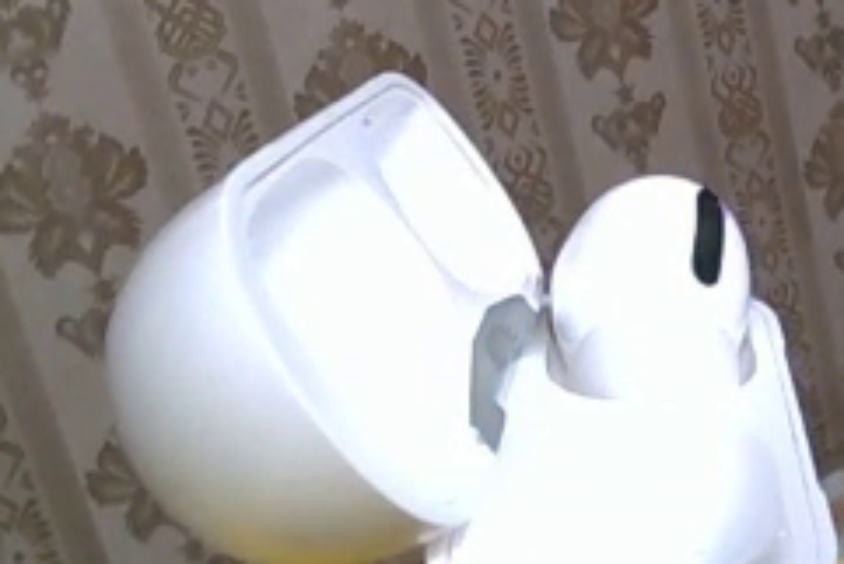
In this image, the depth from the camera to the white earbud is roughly 9 centimetres.
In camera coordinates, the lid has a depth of 7 centimetres.
